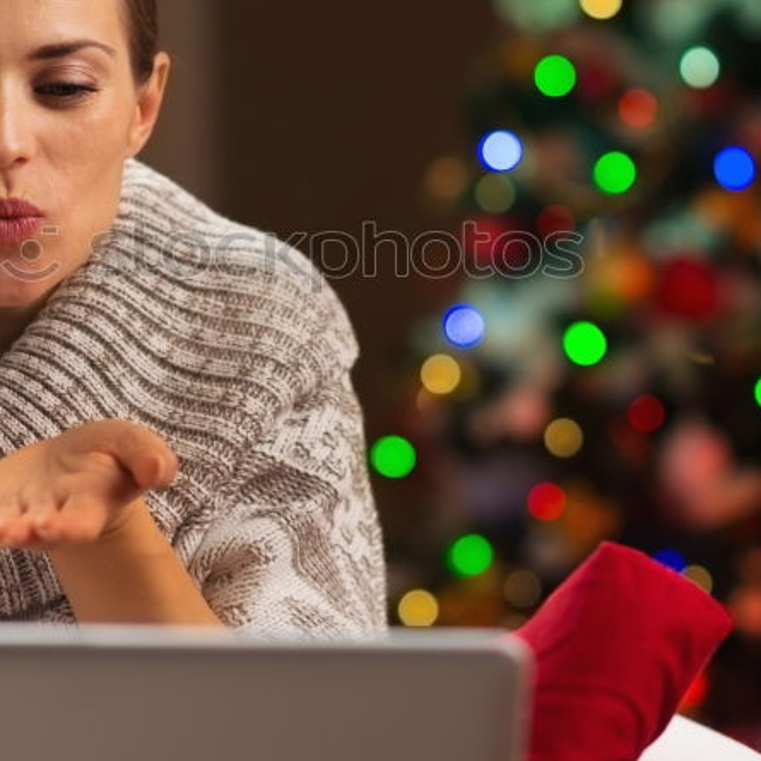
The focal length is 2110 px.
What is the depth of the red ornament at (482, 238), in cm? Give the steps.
Edge pixels: (483, 215), (483, 267)
Physical size ≈ 7.6 cm
Apparent size = 267 - 215 = 52 px
Depth = focal length · physical size / apparent size = 2110 · 7.6 / 52 = 308.4 cm
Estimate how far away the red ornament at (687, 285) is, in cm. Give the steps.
Edge pixels: (655, 289), (720, 289)
Physical size ≈ 9.4 cm
Apparent size = 720 - 655 = 65 px
Depth = focal length · physical size / apparent size = 2110 · 9.4 / 65 = 305.1 cm
